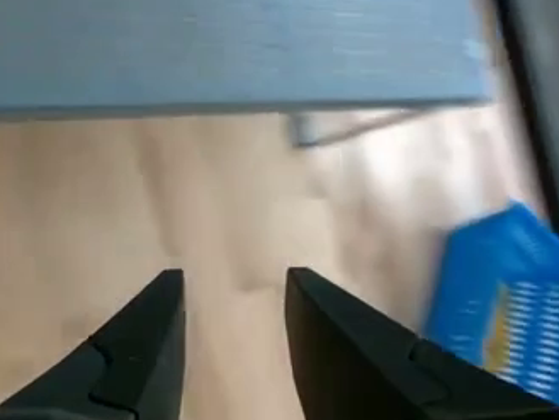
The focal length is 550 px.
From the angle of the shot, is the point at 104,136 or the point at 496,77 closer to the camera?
the point at 104,136

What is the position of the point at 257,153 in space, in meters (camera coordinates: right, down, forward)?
(-0.016, -0.037, 0.366)

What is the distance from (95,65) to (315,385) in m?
0.119

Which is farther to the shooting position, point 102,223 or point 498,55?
point 498,55

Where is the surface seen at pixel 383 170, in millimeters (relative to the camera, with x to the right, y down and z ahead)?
(77, -30, 439)

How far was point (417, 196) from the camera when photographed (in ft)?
1.508

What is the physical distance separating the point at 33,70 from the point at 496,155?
0.465 metres

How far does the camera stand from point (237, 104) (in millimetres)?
196

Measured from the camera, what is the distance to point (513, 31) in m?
0.558

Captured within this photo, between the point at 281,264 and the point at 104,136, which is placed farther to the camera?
the point at 281,264

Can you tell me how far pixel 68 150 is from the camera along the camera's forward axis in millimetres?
286

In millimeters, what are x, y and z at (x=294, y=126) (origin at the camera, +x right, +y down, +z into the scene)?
(9, -58, 389)

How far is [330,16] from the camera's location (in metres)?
0.226

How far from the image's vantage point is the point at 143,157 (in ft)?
1.031

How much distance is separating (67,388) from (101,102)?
4.73 inches

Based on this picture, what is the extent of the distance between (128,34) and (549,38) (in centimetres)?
264.3

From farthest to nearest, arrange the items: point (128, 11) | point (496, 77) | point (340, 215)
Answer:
point (496, 77)
point (340, 215)
point (128, 11)

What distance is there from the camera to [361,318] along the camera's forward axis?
0.280 ft

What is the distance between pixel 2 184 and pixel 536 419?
27.0cm

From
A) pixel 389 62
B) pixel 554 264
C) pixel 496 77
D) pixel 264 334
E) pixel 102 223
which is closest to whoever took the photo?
pixel 389 62

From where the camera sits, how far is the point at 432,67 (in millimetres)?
263

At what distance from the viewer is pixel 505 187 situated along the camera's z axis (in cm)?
53.4

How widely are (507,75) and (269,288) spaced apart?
348 mm
